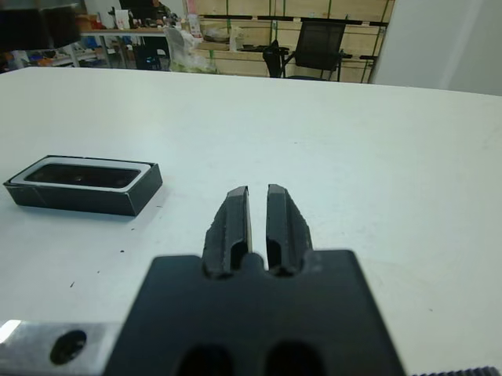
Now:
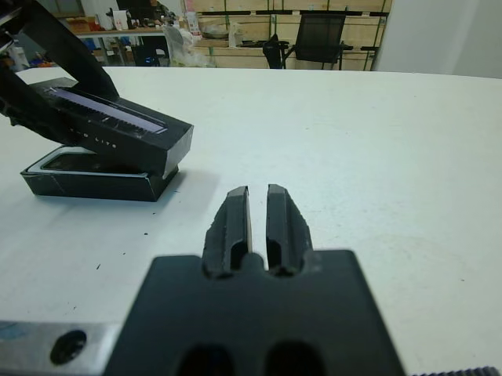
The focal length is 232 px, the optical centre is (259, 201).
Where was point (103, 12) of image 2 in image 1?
[106, 11]
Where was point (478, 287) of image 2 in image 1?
[448, 317]
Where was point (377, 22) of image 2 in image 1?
[377, 32]
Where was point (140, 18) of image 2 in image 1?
[142, 18]
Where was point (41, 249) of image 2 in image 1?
[19, 263]
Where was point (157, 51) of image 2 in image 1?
[158, 51]
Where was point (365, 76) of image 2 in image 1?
[362, 88]
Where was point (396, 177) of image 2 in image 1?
[379, 197]
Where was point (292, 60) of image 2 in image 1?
[292, 66]
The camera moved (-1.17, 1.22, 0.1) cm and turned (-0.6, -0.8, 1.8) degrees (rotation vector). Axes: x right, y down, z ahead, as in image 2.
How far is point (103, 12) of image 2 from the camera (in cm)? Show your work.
Match in image 1: (106, 11)
Lens distortion: too large to triangulate
Depth ≈ 305.8 cm
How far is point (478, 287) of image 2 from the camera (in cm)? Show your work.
Match in image 1: (448, 317)
Lens distortion: small
Corrected for the turn = (448, 317) rotated by (0.6, 0.8, -1.8) degrees = (456, 309)
Parallax in x = 456 - 478 = -22 px
Pixels from centre = 456 - 259 = 197 px
Depth = (focal length * move right - pixels from centre * move ahead) / parallax = (232 * (-1.17) - 197 * 0.1) / (-22) = (-271.44 - 19.7) / (-22) = -291.14 / (-22) = 13.2 cm
